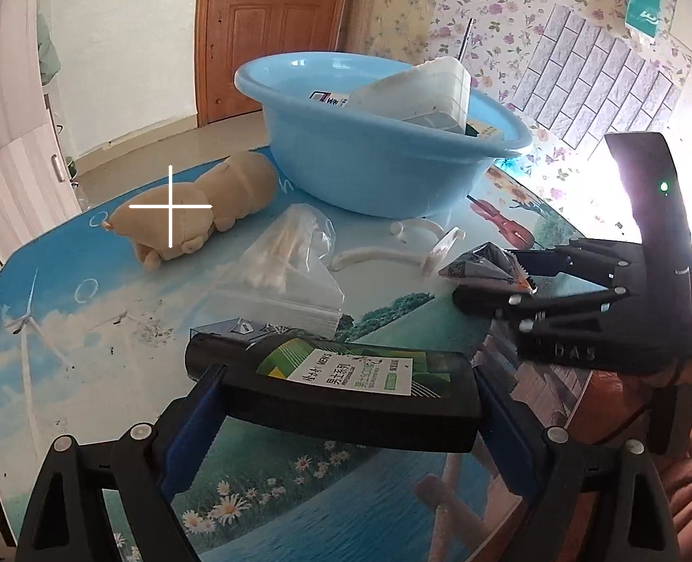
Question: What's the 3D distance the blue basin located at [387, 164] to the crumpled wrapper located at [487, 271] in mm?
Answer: 93

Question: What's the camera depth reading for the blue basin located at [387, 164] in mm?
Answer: 181

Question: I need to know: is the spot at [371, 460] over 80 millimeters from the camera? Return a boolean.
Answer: True

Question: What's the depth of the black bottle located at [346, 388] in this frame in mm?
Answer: 97

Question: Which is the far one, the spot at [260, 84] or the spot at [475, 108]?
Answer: spot at [475, 108]

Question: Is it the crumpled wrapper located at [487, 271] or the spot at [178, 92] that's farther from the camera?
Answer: spot at [178, 92]

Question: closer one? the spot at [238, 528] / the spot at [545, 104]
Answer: spot at [238, 528]

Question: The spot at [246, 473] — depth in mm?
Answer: 117

